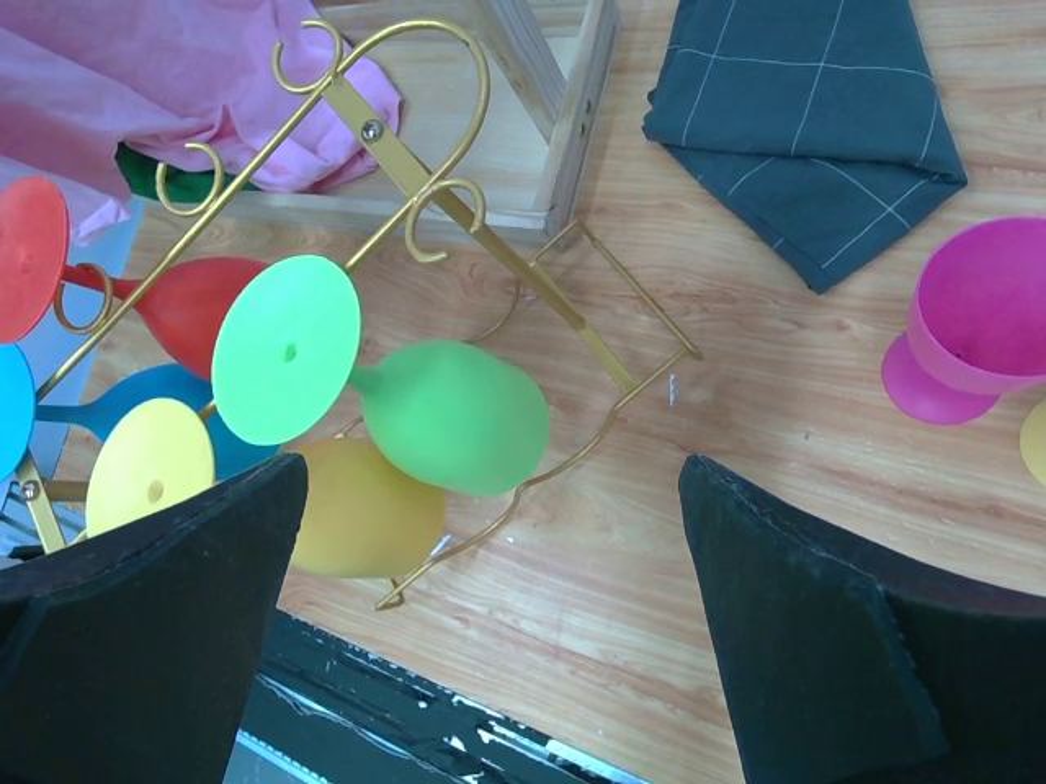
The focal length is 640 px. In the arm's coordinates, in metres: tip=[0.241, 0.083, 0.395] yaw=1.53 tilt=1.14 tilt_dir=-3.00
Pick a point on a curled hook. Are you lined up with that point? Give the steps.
Curled hook: pixel (451, 183)
Spot straight below the gripper: (691, 522)
Offset right in the picture ≈ -0.040 m
Offset up in the picture ≈ 0.112 m
Picture right, in the arm's axes = (cos(yaw), sin(yaw)) = (cos(1.53), sin(1.53)) = (0.041, 0.999)
Picture up, in the arm's axes = (-sin(yaw), cos(yaw)) = (-0.999, 0.041)
Move = offset right × picture right + offset up × picture up = -0.040 × (0.041, 0.999) + 0.112 × (-0.999, 0.041) = (-0.114, -0.035) m
Target = tip + move = (0.241, 0.083) + (-0.114, -0.035) = (0.127, 0.048) m
Distance to move = √((-0.114)² + (-0.035)²) = 0.119 m
Lined up (within 0.02 m)? 0.119 ≥ 0.02, so no
